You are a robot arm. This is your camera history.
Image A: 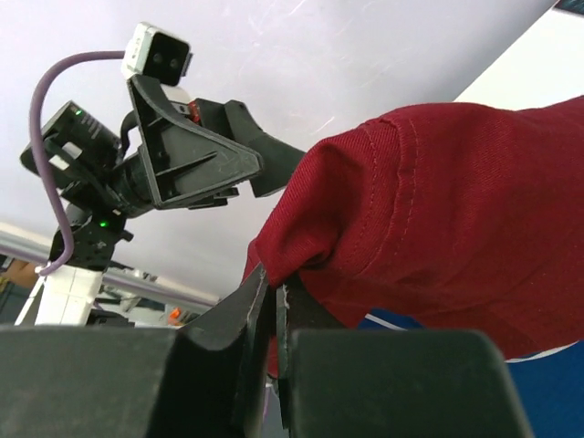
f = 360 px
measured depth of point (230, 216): 83.4cm.
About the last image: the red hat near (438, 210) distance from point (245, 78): 58.9cm.
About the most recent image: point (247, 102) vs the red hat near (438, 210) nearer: The red hat near (438, 210).
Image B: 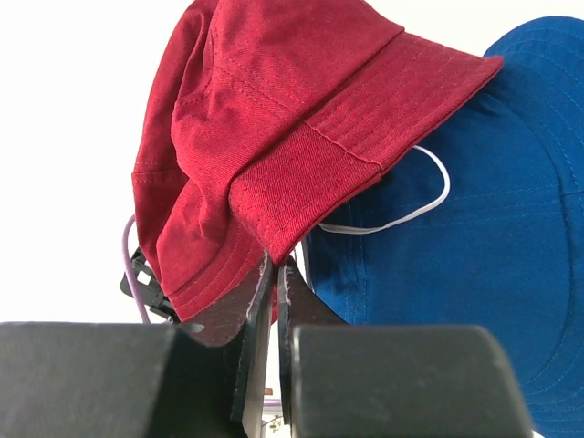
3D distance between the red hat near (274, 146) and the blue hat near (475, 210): 8.8cm.
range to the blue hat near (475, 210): 14.8cm.
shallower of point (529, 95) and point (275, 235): Point (275, 235).
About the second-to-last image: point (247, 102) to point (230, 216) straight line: 27.5cm.
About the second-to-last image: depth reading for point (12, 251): 76.1cm.
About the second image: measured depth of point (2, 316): 64.1cm.
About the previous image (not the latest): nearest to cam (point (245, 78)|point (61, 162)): Point (61, 162).
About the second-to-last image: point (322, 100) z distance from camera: 68.9cm.
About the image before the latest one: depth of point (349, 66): 65.4cm.
